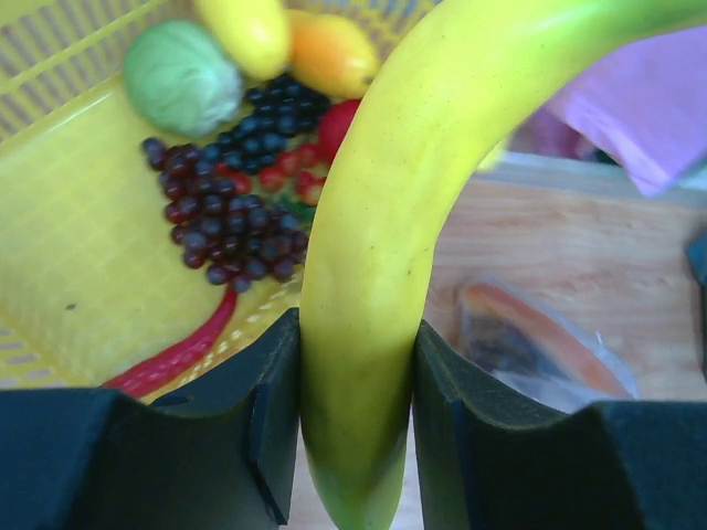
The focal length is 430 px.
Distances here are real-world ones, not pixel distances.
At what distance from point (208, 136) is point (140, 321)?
18.6 cm

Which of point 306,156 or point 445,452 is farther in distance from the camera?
point 306,156

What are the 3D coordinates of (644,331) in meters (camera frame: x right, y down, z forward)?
(0.354, 0.078, 0.531)

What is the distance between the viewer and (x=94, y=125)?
40.2 centimetres

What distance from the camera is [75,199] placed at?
38.9 cm

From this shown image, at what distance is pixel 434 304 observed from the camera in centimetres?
46.4

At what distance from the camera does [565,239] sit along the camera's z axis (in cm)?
52.7

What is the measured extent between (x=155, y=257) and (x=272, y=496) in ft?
1.18

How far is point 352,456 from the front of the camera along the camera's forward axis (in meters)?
0.13

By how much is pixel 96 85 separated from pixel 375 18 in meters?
0.26

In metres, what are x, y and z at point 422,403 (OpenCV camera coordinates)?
(0.015, 0.033, 0.107)

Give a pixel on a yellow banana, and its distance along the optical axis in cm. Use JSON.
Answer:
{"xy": [442, 134], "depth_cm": 10.2}

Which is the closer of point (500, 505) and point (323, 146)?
point (500, 505)

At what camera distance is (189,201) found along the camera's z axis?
0.38 m

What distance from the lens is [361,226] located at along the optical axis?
4.24 inches

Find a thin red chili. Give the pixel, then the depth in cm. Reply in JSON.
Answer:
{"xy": [177, 353], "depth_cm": 36.6}

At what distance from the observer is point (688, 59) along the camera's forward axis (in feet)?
0.84

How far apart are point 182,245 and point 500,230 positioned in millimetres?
346

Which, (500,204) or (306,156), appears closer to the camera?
(306,156)
